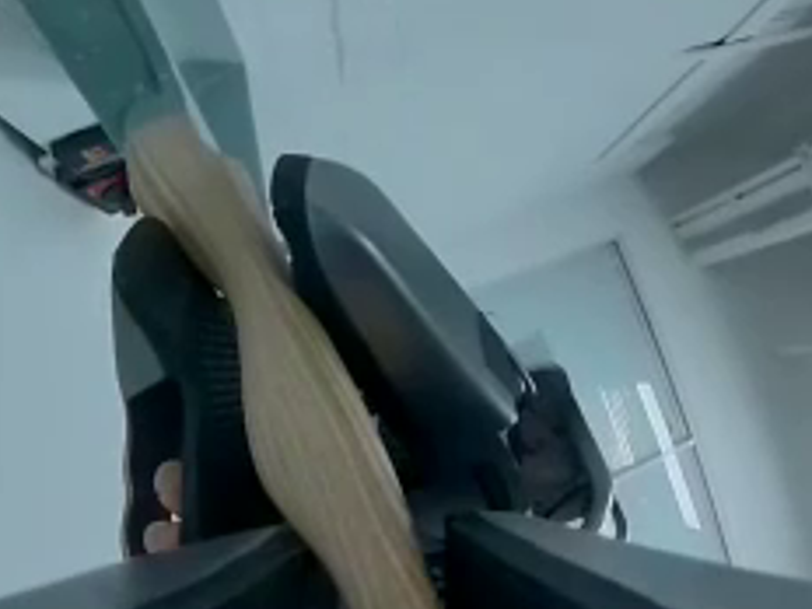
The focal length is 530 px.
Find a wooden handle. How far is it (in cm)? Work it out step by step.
Pixel: (309, 428)
Opposite edges: (259, 478), (376, 431)
Span in pixels = √((376 - 259)² + (478 - 431)²) = 126 px
Real span ≈ 2.3 cm
Depth = focal length × real span / span in pixels = 530 × 2.3 / 126 = 9.7 cm
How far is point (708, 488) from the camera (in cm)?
221.7
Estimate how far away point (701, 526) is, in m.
2.225
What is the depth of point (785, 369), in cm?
222.9
